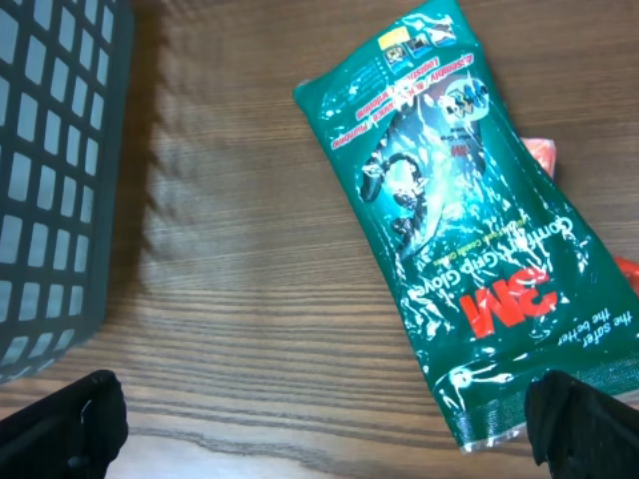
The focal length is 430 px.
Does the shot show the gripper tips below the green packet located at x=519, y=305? yes
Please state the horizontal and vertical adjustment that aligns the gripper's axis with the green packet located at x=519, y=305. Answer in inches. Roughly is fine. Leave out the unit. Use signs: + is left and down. (-5, 3)
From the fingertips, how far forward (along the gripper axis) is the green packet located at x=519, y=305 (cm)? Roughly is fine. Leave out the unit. 16
